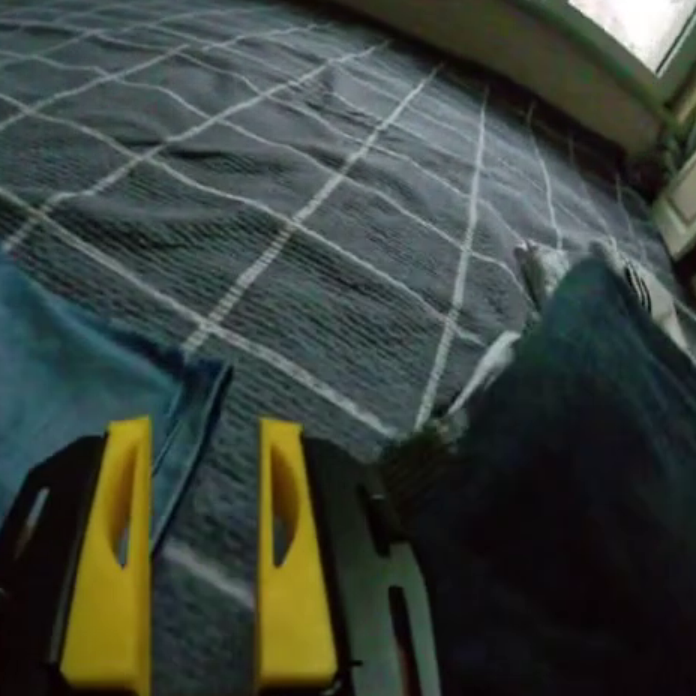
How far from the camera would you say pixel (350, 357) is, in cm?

~45.6 cm.

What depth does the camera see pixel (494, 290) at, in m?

~0.660 m.

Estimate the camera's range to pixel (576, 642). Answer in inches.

~6.8 in.

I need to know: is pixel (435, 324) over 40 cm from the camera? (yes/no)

Yes.

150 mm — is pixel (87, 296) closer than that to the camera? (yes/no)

No.

